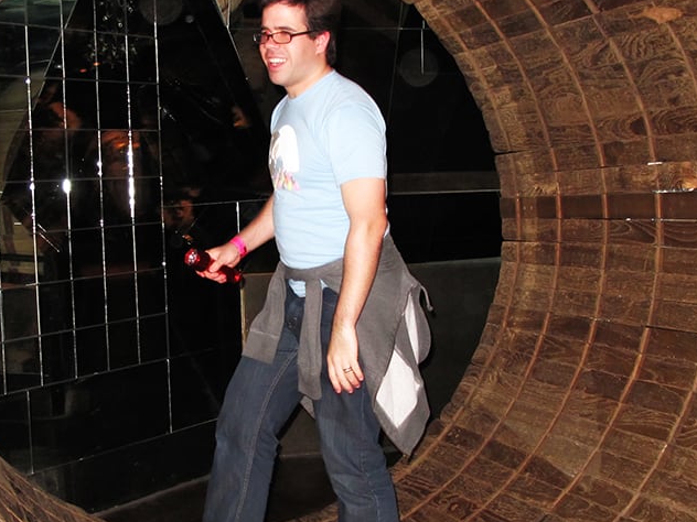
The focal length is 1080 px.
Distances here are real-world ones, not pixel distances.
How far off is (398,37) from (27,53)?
2.21 meters

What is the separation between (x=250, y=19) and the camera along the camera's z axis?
5.72 metres

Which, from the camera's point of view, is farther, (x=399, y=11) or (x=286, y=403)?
(x=399, y=11)

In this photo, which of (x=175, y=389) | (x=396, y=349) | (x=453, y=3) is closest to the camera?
(x=396, y=349)

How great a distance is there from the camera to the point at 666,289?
4.03m

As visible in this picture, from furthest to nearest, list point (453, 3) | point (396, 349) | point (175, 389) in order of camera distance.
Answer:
point (175, 389), point (453, 3), point (396, 349)

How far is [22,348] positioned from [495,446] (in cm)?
221

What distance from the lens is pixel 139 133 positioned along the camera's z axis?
212 inches

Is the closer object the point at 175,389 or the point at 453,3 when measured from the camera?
the point at 453,3

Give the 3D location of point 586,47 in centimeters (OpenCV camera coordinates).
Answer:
(84, -76, 397)

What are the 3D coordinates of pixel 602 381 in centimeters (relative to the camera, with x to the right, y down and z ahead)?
(95, 46, 418)

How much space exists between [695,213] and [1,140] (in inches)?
115

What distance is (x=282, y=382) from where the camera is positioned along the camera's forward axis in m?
3.26

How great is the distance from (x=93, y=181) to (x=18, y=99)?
55 centimetres

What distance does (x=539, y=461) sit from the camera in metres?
4.19

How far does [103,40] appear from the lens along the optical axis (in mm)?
5161

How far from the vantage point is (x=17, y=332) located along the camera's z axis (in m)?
4.93

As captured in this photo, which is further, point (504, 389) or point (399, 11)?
point (399, 11)

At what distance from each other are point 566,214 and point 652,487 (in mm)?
1194

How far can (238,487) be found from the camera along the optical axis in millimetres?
3337

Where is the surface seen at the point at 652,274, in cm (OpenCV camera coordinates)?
(110, 5, 409)

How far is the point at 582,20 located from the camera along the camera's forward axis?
3.90 meters

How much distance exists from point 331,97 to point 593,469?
5.95 ft
